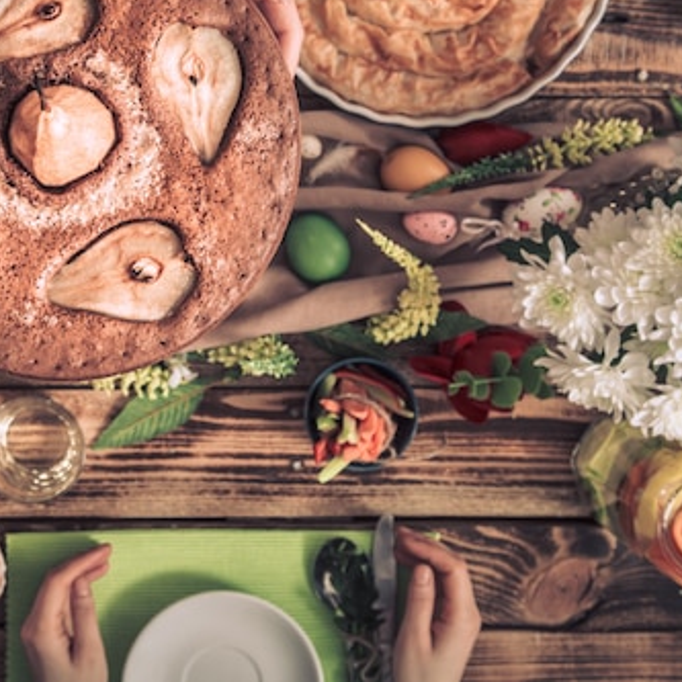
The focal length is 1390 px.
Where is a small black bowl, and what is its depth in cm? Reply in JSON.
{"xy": [400, 422], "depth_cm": 103.2}
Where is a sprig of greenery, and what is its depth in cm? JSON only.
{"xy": [549, 152], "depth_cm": 102.8}
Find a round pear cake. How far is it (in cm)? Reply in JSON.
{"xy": [62, 142], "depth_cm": 73.3}
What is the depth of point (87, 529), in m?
1.061
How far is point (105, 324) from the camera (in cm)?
76.4
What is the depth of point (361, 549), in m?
1.050
